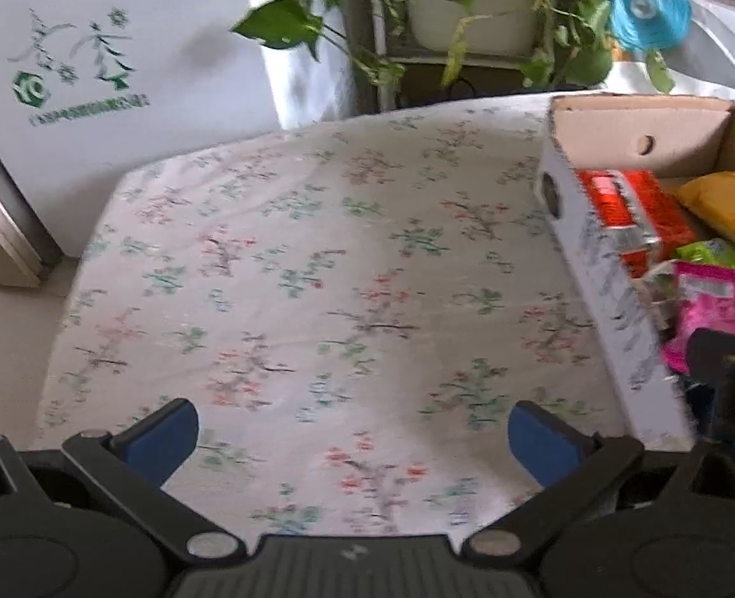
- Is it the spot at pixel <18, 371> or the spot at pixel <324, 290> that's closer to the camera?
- The spot at pixel <324, 290>
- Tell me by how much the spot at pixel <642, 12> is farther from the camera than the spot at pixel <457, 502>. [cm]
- About 15.4 cm
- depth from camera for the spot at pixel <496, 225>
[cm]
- About 35.3 cm
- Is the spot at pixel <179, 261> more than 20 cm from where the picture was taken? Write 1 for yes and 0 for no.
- 1
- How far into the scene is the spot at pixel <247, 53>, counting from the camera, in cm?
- About 40.2 cm
